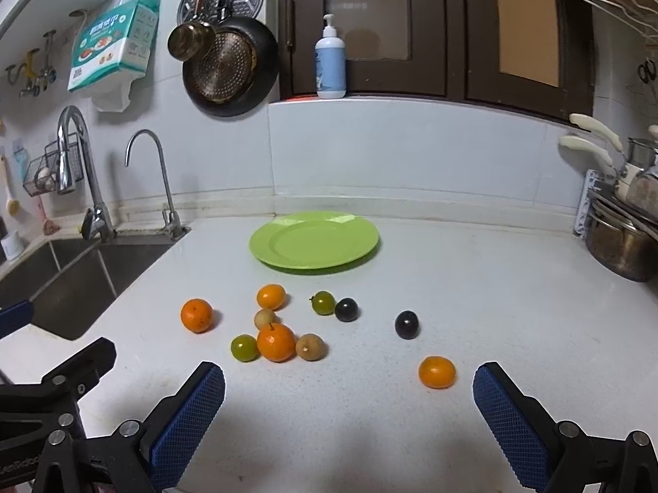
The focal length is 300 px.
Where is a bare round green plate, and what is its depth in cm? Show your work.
Position in the image: (315, 241)
Edge pixels: (248, 244), (380, 240)
Size in the image = √((380 − 248)² + (244 − 240)²) = 132 px
Actual size ≈ 21.8 cm
Distance = focal length × actual size / size in the image = 300 × 21.8 / 132 = 49.5 cm
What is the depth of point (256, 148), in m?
0.585
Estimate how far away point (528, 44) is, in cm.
44.4
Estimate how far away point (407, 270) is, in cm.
44.9
